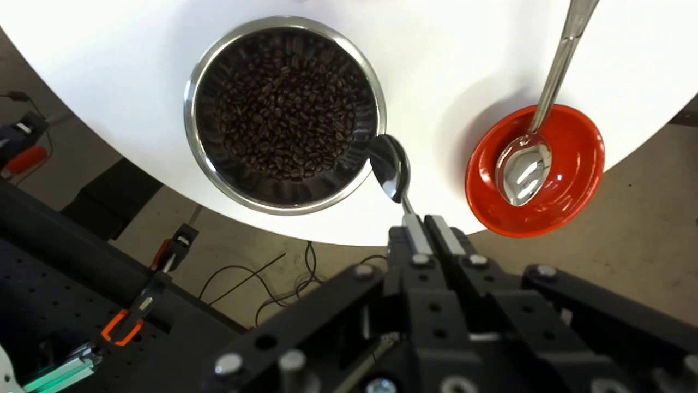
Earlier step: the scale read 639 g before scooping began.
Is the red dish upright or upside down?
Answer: The red dish is upright.
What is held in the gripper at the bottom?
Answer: A metal spoon
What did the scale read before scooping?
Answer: 639 g
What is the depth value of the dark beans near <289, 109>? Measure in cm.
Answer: around 43.9cm
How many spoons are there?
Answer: Two spoons
